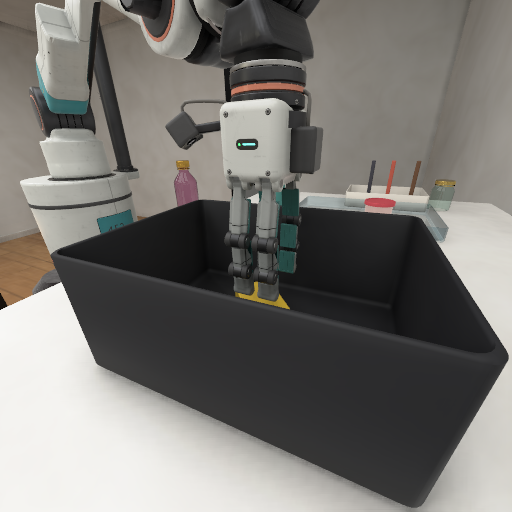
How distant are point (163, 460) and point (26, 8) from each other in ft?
16.116

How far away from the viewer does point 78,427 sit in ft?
0.654

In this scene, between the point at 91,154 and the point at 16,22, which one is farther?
the point at 16,22

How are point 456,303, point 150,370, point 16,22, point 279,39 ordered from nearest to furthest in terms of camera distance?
point 456,303 → point 279,39 → point 150,370 → point 16,22

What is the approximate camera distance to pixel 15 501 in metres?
0.158

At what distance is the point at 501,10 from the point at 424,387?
2211mm

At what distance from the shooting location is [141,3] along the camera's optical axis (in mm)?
200

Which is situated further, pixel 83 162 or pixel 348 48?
pixel 348 48

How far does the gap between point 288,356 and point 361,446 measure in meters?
0.071

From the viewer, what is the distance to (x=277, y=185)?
0.645ft

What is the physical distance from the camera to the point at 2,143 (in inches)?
132.47

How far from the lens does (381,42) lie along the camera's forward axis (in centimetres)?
224.6

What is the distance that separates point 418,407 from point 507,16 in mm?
2063

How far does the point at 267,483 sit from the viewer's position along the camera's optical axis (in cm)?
16.4

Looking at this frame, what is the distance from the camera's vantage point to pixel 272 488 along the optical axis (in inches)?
6.37

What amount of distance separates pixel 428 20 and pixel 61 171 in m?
3.030

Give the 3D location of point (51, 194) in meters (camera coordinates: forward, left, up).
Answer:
(0.677, 0.573, 0.172)

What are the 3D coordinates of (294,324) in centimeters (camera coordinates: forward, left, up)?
(12.5, -2.0, -3.5)

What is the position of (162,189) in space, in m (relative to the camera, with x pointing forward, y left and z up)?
(4.064, 1.571, 1.118)

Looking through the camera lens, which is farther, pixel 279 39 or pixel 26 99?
pixel 26 99

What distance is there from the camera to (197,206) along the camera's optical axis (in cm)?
37.2

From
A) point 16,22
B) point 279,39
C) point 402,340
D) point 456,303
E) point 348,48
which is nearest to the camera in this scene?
point 402,340

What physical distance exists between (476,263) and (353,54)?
2.814m
